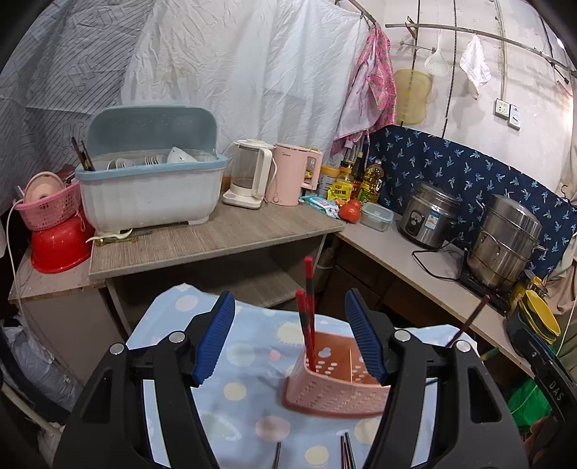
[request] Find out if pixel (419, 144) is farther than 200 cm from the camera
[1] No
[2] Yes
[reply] [1]
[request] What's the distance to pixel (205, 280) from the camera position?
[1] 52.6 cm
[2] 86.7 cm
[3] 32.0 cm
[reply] [2]
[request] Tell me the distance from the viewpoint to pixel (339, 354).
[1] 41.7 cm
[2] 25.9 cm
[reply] [2]
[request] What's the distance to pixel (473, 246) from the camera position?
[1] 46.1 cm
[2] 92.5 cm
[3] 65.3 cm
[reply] [3]
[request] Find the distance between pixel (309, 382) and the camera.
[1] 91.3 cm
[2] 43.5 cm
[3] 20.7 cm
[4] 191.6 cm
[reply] [3]
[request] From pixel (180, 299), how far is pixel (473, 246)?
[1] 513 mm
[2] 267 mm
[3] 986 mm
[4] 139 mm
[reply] [3]
